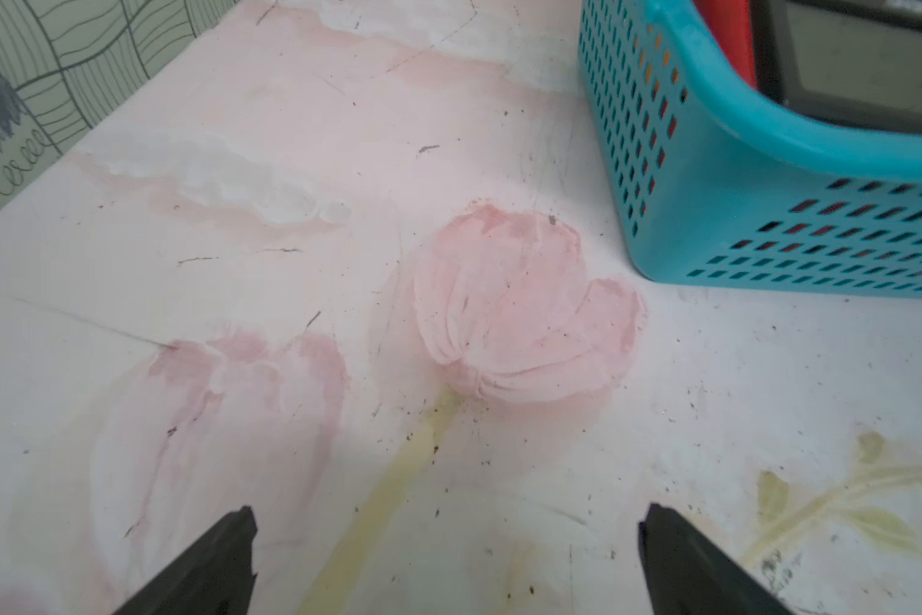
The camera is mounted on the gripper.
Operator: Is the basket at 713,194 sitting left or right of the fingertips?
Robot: right
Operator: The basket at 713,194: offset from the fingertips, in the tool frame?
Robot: right by 3.6 in / up by 2.2 in / forward by 3.2 in
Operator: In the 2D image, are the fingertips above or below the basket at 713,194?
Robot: below
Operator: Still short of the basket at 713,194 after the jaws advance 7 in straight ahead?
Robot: no
